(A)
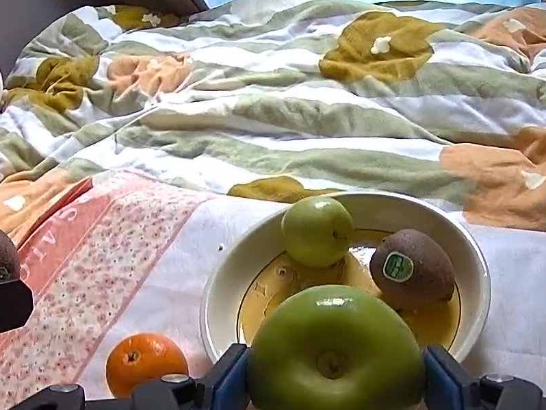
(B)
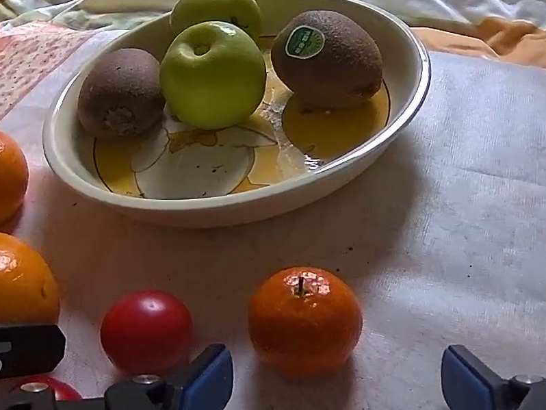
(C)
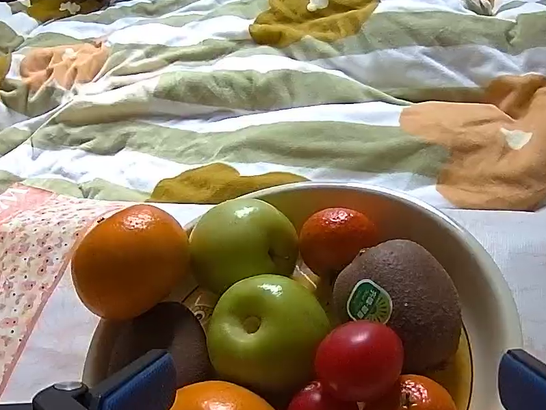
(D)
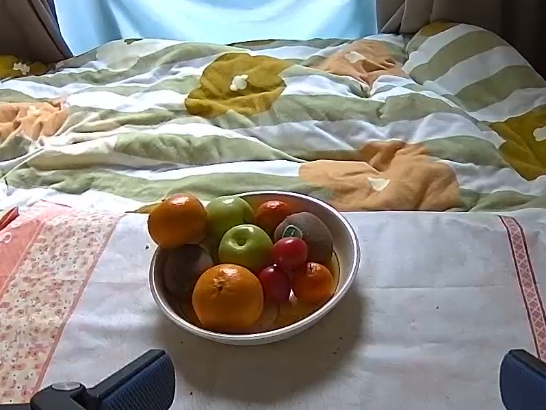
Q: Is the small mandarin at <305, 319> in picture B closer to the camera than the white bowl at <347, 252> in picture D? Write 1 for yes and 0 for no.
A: 1
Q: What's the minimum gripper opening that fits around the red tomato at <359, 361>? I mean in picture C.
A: approx. 3.3 centimeters
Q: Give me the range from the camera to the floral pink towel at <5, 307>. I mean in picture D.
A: approx. 47.7 centimeters
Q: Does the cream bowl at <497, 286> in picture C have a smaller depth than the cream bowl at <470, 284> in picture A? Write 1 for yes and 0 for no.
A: 1
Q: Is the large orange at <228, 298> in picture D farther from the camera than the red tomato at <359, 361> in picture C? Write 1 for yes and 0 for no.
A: 1
